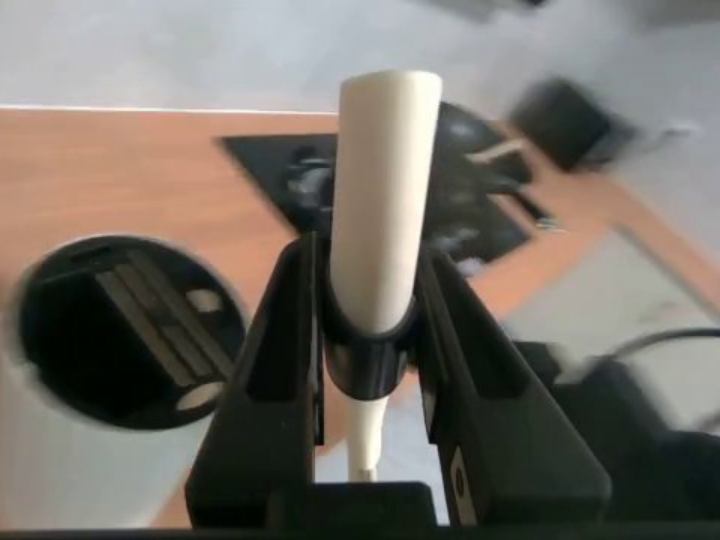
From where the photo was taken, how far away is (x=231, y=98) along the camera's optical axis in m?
0.820

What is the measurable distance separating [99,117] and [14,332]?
544 mm

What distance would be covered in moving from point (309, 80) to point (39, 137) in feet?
1.380

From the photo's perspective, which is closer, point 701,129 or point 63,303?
point 63,303

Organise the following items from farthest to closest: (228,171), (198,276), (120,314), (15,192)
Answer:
1. (228,171)
2. (15,192)
3. (198,276)
4. (120,314)

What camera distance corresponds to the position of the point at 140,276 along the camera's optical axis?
0.979 ft

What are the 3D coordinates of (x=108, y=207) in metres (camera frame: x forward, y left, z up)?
(0.574, 0.308, 0.076)

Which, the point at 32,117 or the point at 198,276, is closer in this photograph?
the point at 198,276

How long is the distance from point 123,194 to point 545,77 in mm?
1181

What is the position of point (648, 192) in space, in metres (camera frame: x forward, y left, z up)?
(1.430, -0.819, 0.219)

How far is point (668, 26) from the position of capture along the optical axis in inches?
51.62

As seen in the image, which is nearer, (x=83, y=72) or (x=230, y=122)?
(x=83, y=72)

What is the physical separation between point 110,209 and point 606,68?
1.431 m

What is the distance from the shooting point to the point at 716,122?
129.6 cm

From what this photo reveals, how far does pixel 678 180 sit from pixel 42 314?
61.69 inches

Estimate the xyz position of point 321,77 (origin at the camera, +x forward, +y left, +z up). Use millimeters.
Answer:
(820, 66, 324)

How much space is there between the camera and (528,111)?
54.71 inches

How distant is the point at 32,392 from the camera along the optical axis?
0.721 feet

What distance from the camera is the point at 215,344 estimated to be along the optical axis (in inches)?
11.69

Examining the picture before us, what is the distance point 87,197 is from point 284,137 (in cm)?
37.4

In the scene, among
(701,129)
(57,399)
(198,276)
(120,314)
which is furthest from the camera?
(701,129)

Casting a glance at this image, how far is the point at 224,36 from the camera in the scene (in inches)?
26.60

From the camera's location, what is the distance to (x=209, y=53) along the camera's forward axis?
0.714 metres
